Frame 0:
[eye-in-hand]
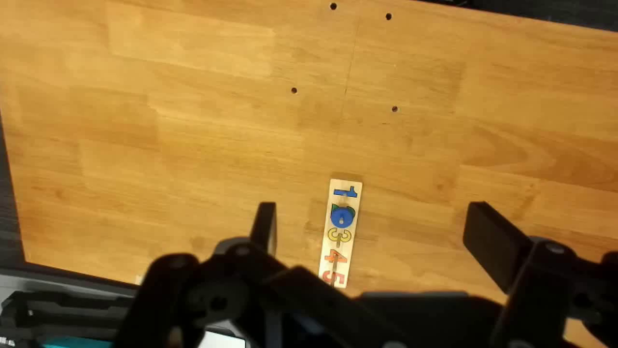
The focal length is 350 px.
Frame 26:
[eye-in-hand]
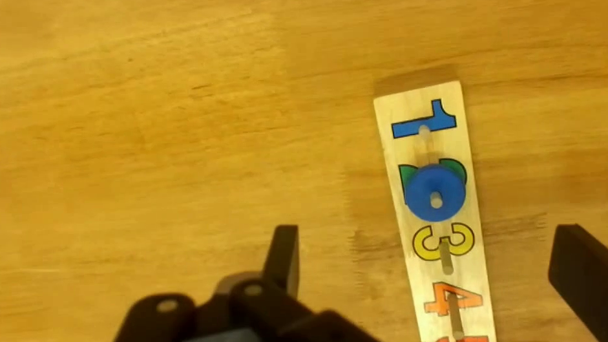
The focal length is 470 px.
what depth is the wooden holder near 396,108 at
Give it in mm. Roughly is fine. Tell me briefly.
292 mm, roughly.
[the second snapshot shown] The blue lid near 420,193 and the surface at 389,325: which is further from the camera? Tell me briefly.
The surface at 389,325, by depth.
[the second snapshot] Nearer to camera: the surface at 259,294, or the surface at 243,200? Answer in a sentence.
The surface at 259,294 sits closer.
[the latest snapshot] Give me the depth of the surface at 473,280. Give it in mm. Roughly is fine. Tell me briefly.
Approximately 320 mm.
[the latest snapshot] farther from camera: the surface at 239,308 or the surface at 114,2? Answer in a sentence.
It would be the surface at 114,2.
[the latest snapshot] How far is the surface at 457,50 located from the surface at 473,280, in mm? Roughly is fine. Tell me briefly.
Roughly 156 mm in a straight line.
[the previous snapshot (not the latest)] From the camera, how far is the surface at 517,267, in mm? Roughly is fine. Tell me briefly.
Close to 125 mm.
